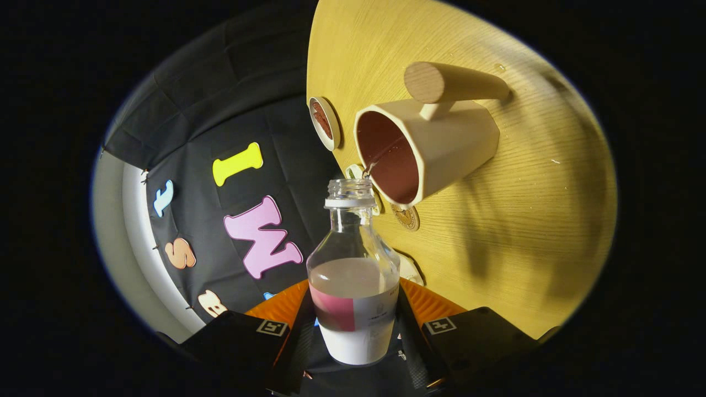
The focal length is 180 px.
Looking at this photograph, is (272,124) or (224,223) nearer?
(224,223)

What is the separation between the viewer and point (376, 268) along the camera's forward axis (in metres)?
0.098

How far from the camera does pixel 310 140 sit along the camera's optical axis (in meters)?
0.777

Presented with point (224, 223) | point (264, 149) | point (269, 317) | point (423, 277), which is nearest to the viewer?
point (269, 317)

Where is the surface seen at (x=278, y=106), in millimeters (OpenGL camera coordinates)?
(-437, 620, -776)

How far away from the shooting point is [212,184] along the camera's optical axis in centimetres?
66.4

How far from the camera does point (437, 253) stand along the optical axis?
370 millimetres

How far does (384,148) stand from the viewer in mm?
156

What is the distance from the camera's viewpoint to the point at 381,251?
10.6 centimetres

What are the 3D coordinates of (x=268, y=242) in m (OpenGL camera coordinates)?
(-0.383, -0.181, -0.683)

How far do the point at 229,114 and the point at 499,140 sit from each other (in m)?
1.154

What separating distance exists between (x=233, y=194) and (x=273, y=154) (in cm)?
28.1

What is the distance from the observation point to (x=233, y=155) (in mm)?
701

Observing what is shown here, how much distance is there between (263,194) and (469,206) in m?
0.747

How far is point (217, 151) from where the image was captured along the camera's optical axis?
2.249 ft

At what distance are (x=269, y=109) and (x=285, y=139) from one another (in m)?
0.281

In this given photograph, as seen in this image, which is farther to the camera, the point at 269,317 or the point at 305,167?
the point at 305,167
